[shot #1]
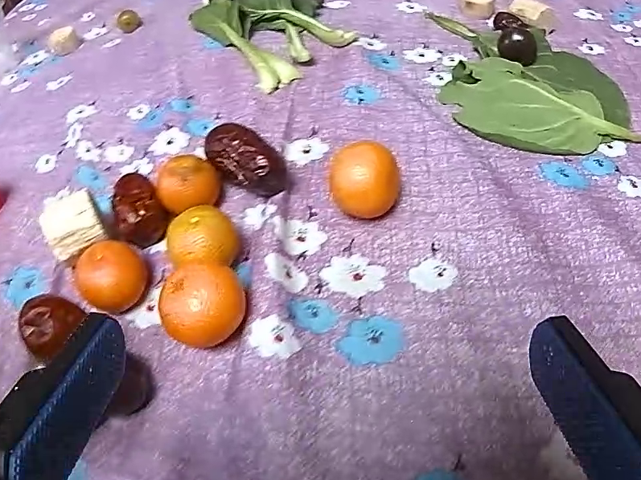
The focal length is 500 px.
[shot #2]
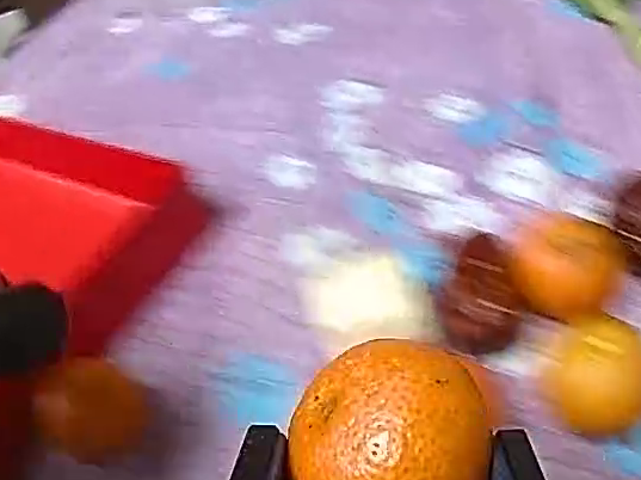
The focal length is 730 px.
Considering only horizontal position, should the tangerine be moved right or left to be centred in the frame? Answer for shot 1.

right

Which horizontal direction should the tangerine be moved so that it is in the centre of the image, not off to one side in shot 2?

left

